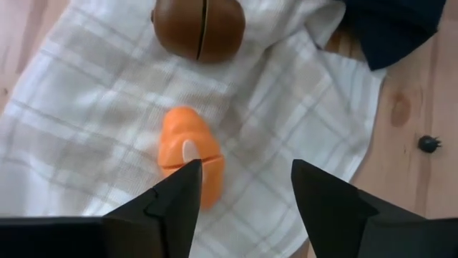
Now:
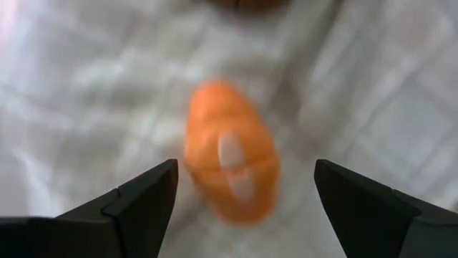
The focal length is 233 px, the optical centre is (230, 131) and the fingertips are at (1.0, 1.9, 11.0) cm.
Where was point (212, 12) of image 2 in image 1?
[181, 61]
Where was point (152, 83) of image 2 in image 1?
[135, 106]
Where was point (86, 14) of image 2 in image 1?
[89, 56]
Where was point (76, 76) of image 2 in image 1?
[78, 99]
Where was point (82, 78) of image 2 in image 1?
[83, 101]
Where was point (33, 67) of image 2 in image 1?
[46, 91]
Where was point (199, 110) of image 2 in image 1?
[170, 126]
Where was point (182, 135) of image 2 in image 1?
[157, 143]
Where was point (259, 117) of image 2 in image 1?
[212, 132]
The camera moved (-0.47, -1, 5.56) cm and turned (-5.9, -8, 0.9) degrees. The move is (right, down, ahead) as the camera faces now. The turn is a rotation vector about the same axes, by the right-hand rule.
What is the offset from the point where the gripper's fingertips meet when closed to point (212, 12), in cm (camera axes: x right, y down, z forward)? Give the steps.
Match in image 1: (181, 61)
Lens distortion: small
Corrected for the turn = (181, 61) rotated by (5.9, 8, -0.9) degrees = (212, 36)
Disparity in y = 36 - 12 = 24 px
Pixels from centre = 36 - 131 = -95 px
Depth = (focal length * move down - pixels from centre * move ahead) / disparity = (233 * (-1) - (-95) * 5.56) / 24 = (-233 - (-528.2)) / 24 = 295.2 / 24 = 12.3 cm
Right of the camera = (x - centre x) * depth / focal length = (212 - 230) * 12.3 / 233 = -1.0 cm
Down from the camera = (y - centre y) * depth / focal length = (12 - 131) * 12.3 / 233 = -6.3 cm
From the fingertips = (right, down, depth) - fingertips = (-1.0, -6.3, 12.3) - (1.0, 1.9, 11.0) = (-2.0, -8.2, 1.3) cm
Would closing now pinch that exact spot? no
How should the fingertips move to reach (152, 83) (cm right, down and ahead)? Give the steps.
Match in image 1: (135, 106)
Lens distortion: small
Corrected for the turn = (135, 106) rotated by (5.9, 8, -0.9) degrees = (169, 84)
Disparity in x = 169 - 152 = 17 px
Pixels from centre = 169 - 230 = -61 px
Depth = (focal length * move right - pixels from centre * move ahead) / disparity = (233 * (-0.47) - (-61) * 5.56) / 17 = (-109.51 - (-339.16)) / 17 = 229.65 / 17 = 13.5 cm
Right of the camera = (x - centre x) * depth / focal length = (152 - 230) * 13.5 / 233 = -4.5 cm
Down from the camera = (y - centre y) * depth / focal length = (83 - 131) * 13.5 / 233 = -2.8 cm
From the fingertips = (right, down, depth) - fingertips = (-4.5, -2.8, 13.5) - (1.0, 1.9, 11.0) = (-5.5, -4.7, 2.5) cm
Would closing now pinch that exact spot? no
